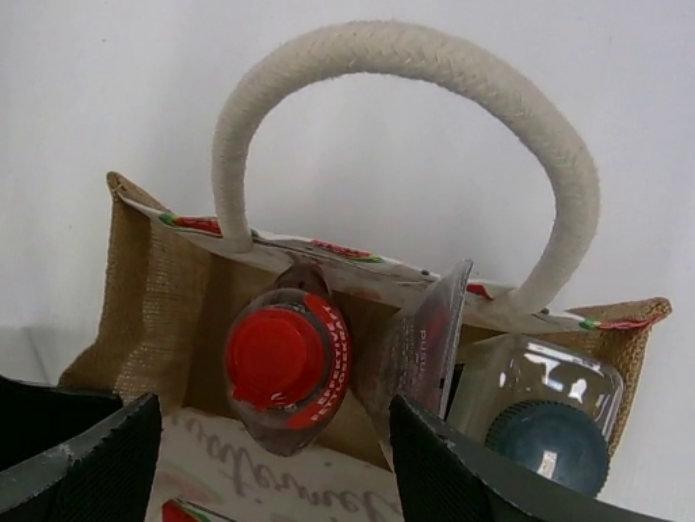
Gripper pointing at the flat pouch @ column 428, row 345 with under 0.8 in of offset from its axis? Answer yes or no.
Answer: no
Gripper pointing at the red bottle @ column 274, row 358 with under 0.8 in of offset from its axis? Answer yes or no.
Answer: yes
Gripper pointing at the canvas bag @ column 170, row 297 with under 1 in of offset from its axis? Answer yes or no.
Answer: no
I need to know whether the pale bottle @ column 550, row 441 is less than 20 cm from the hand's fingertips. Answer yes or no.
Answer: yes
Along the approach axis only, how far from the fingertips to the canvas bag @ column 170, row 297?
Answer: about 0.099 m
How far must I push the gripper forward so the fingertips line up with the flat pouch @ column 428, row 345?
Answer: about 0.023 m
